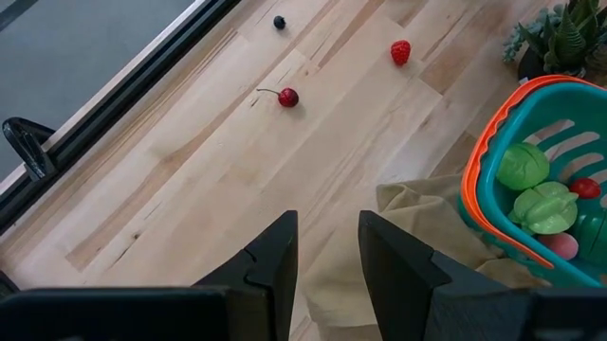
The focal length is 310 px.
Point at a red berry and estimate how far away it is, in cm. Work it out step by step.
Pixel: (401, 46)
Edges: (400, 41), (400, 65)
Span in pixels = 65 - 41 = 24 px
True span ≈ 2.8 cm
Distance = focal length × true span / span in pixels = 310 × 2.8 / 24 = 36.2 cm
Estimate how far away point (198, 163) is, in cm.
34.5
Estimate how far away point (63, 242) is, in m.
0.325
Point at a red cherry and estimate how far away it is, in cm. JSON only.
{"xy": [584, 186], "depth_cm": 32.7}
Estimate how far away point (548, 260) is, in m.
0.234
